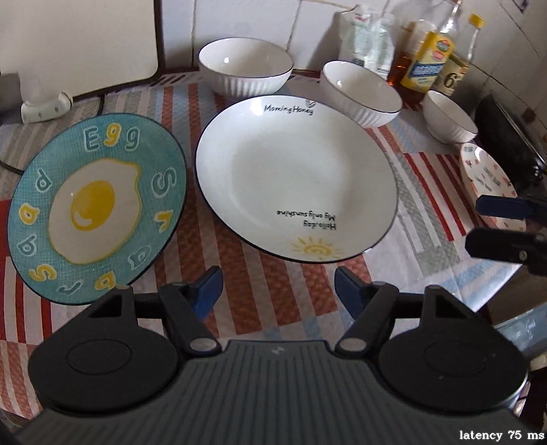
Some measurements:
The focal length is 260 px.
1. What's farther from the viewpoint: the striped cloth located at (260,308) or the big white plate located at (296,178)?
That would be the big white plate.
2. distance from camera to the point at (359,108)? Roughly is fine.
272 mm, roughly.
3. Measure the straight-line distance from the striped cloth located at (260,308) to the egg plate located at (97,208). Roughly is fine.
Close to 174 mm.
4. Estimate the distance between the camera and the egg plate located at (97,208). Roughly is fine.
It's roughly 197 mm from the lens.
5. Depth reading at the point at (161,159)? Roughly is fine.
Roughly 223 mm from the viewpoint.
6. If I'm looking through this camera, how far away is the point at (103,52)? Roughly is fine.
Around 224 mm.
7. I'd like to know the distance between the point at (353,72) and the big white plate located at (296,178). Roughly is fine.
Around 210 mm.
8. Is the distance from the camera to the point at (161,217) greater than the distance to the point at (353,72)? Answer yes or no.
no
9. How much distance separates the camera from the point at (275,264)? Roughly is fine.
The point at (275,264) sits about 216 mm away.
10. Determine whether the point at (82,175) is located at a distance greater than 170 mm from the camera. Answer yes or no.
yes
